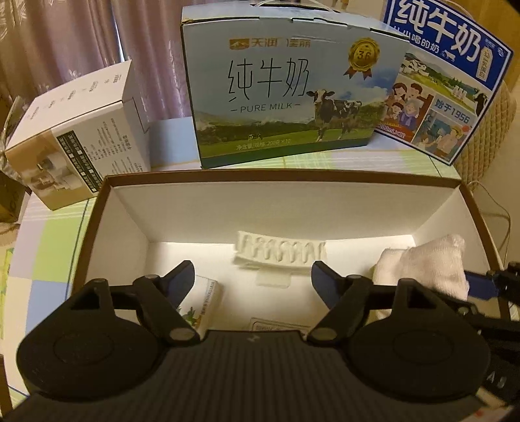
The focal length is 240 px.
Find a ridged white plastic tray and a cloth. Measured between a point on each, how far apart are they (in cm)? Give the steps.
Ridged white plastic tray: at (279, 253), depth ≈ 21.8 cm
Cloth: at (426, 266), depth ≈ 13.4 cm
Gap across the image ≈ 9.6 cm
Depth gap = 21.8 − 13.4 = 8.4 cm
Straight-line distance = √(gap across the image² + depth gap²) = √(9.6² + 8.4²) = 12.8 cm
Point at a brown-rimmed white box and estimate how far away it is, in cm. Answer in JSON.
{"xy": [279, 177], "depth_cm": 18.0}
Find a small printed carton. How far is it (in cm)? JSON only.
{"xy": [206, 299], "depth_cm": 20.8}
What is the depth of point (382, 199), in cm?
20.5
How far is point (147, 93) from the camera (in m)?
1.110
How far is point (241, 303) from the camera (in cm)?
23.2
